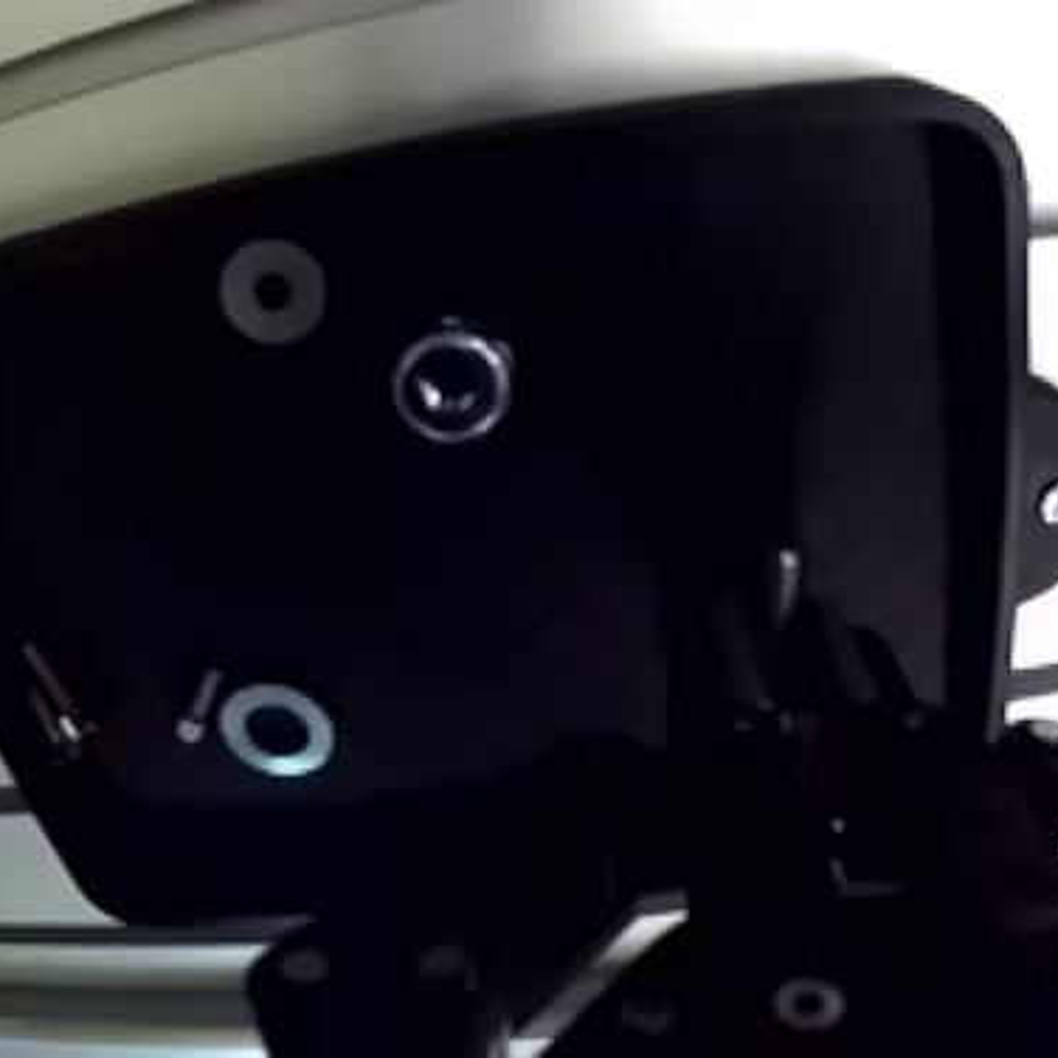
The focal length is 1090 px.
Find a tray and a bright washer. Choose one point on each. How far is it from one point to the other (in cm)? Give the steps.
Tray: pixel (606, 339), depth: about 16.8 cm
Bright washer: pixel (274, 735), depth: about 20.7 cm
Offset in the image plane: about 9.6 cm
Depth offset = 20.7 - 16.8 = 3.9 cm
Straight-line distance = sqrt(offset in the image plane^2 + depth offset^2) = sqrt(9.6^2 + 3.9^2) = 10.4 cm
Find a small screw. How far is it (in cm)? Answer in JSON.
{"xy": [52, 702], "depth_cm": 19.8}
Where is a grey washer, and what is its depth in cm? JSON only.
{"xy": [268, 279], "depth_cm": 16.3}
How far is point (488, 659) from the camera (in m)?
0.198
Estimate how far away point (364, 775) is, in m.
0.212
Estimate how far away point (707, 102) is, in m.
0.150
